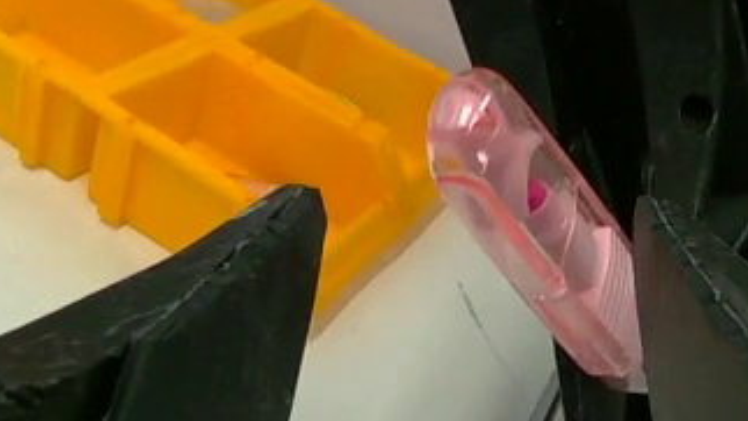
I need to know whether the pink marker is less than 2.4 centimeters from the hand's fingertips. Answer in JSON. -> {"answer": true}
